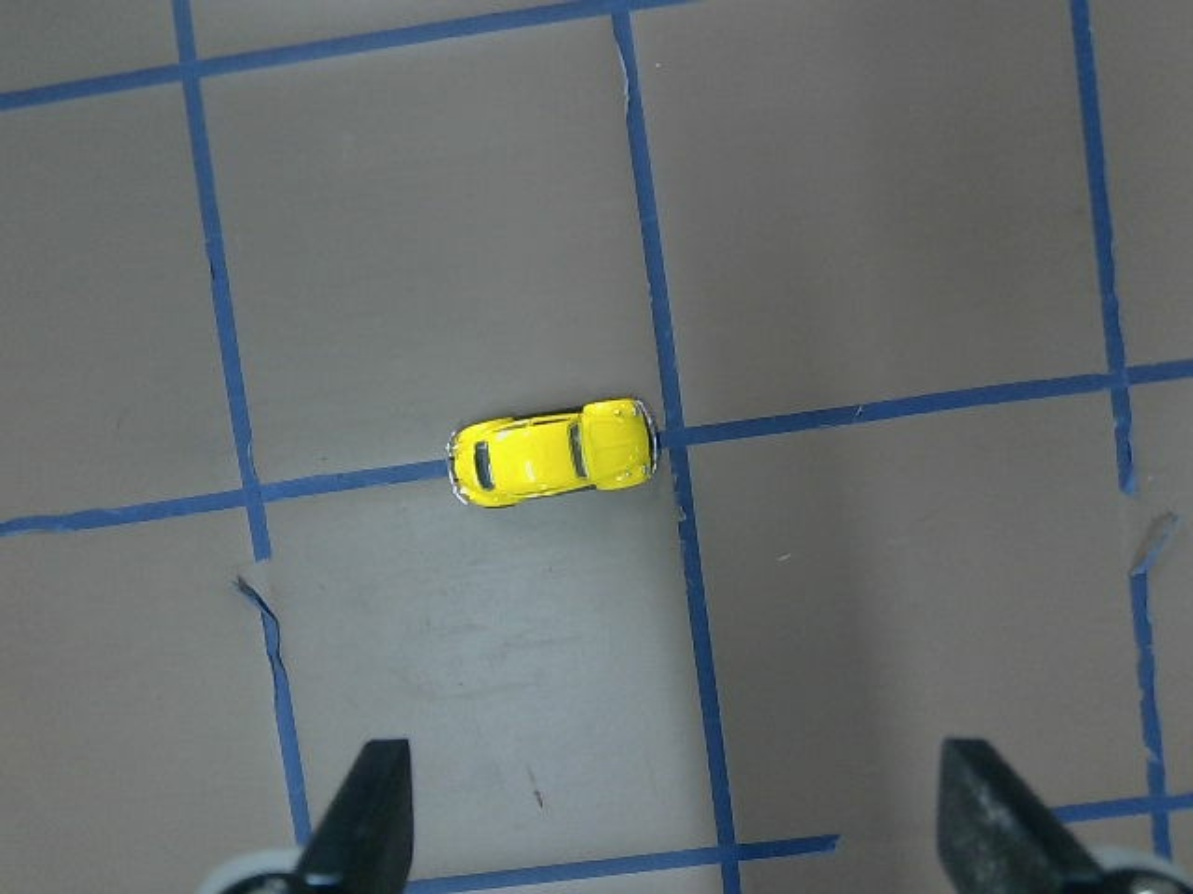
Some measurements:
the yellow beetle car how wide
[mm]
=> 43
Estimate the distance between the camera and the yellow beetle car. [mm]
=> 444
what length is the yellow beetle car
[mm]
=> 112
